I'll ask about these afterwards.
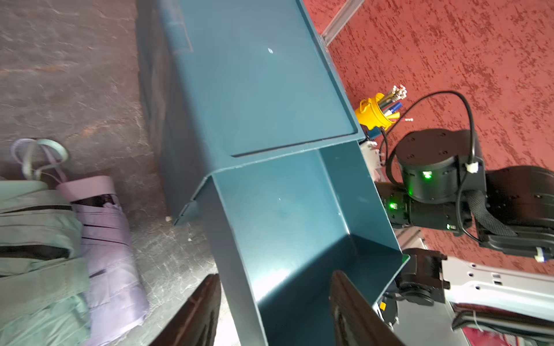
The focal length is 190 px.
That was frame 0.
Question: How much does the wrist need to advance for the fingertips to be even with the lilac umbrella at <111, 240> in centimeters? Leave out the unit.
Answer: 10.7

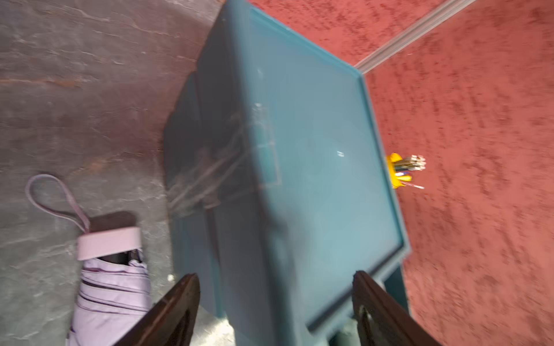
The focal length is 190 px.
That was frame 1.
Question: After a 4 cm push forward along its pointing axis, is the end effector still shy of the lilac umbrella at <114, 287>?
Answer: yep

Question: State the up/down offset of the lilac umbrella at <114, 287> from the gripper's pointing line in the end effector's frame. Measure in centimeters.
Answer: 10.3 down

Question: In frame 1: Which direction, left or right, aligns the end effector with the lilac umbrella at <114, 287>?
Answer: left

